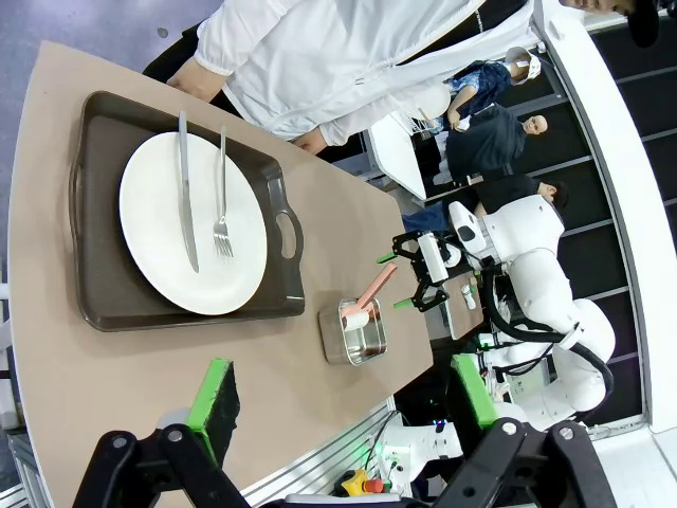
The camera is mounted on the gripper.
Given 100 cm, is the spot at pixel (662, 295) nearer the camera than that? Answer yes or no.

no

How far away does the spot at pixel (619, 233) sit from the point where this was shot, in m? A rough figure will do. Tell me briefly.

The spot at pixel (619, 233) has a depth from the camera of 3.29 m.

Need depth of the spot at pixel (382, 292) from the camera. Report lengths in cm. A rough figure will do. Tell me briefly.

From the lens, the spot at pixel (382, 292) is about 100 cm away.

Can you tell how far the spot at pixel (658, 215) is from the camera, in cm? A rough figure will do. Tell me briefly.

The camera is separated from the spot at pixel (658, 215) by 300 cm.

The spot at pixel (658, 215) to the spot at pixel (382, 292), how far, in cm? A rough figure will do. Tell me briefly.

Straight-line distance, the spot at pixel (658, 215) to the spot at pixel (382, 292): 386 cm.

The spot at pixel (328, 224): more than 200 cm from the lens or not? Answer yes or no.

no

